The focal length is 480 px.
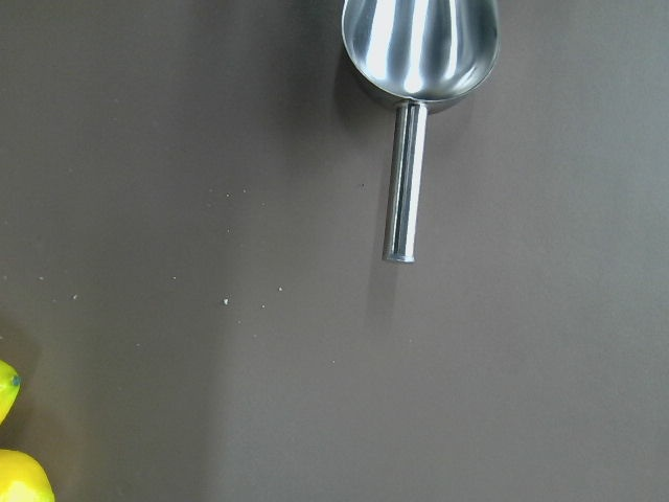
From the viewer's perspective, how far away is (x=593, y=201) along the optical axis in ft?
1.122

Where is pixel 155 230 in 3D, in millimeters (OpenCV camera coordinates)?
(-120, -13, 321)

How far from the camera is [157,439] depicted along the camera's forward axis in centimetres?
32.3

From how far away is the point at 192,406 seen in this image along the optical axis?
1.065ft

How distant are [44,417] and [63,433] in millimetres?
16

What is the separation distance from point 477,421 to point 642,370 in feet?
0.415

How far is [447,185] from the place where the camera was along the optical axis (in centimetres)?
33.5

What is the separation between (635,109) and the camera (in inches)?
13.51

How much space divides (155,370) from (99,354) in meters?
0.038

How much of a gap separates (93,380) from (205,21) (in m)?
0.249

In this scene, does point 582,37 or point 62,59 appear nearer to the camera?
point 62,59

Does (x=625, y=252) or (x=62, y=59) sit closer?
(x=62, y=59)

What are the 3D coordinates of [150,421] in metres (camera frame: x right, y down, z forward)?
(-0.124, 0.115, 0.323)

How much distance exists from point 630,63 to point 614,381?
227 mm

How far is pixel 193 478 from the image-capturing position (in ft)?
1.068

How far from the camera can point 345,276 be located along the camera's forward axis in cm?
33.1

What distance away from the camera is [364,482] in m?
0.334

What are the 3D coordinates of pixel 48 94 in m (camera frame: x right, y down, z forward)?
(-0.187, -0.101, 0.314)

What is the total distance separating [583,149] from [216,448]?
12.91 inches

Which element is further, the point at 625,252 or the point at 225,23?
the point at 625,252

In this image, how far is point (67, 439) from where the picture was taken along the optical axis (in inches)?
12.56
